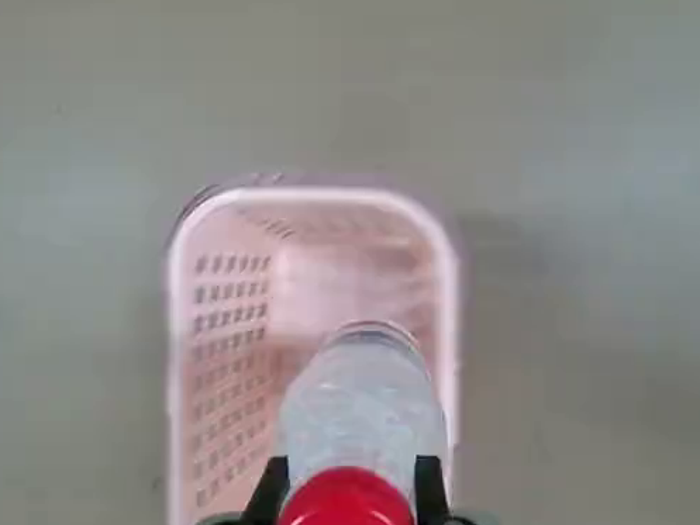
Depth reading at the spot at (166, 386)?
22 in

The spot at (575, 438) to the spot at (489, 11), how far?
16 in

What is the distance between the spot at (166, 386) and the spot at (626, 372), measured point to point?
18 in

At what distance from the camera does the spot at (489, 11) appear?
19 in

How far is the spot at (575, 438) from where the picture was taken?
19 in

